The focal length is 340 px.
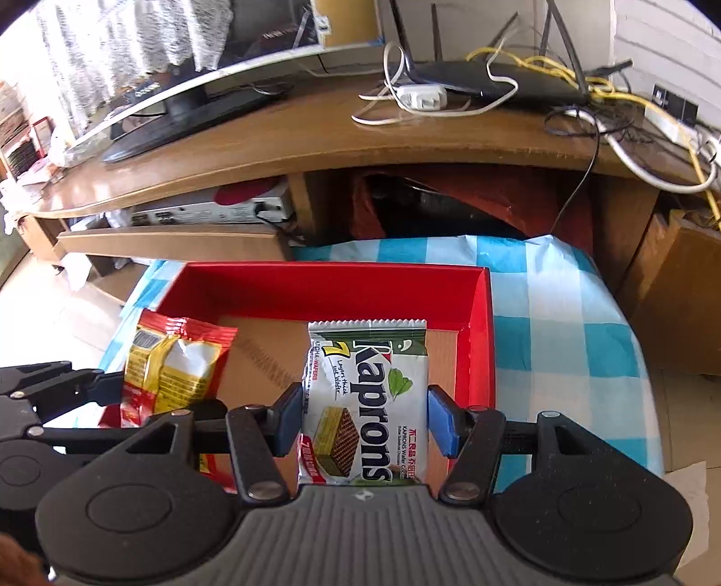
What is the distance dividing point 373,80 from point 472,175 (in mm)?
278

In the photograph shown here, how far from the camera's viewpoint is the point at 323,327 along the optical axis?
0.146 metres

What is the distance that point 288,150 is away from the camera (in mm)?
293

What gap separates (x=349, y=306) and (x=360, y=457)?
18.5 centimetres

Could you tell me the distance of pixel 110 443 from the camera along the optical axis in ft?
0.304

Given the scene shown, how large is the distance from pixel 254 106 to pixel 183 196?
0.623 feet

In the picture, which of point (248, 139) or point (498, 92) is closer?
point (498, 92)

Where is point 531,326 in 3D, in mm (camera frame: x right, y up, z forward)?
(151, -12, 275)

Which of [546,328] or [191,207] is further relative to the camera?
[191,207]

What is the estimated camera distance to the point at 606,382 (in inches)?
8.84

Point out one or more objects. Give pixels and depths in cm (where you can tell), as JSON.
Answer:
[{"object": "TV", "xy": [149, 104], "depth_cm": 46.5}, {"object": "brown cardboard floor", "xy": [266, 347], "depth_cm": 30.5}, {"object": "cardboard box", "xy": [676, 289]}]

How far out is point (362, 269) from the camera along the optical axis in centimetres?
26.2

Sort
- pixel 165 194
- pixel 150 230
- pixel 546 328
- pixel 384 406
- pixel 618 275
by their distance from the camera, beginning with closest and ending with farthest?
pixel 384 406 → pixel 546 328 → pixel 165 194 → pixel 618 275 → pixel 150 230

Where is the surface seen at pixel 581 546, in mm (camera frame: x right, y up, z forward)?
(35, -37, 35)

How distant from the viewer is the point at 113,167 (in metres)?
0.471

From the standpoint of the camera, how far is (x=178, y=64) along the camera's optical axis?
1.288 ft

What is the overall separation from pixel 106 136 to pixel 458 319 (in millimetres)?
1080

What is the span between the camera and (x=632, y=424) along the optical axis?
0.195 meters
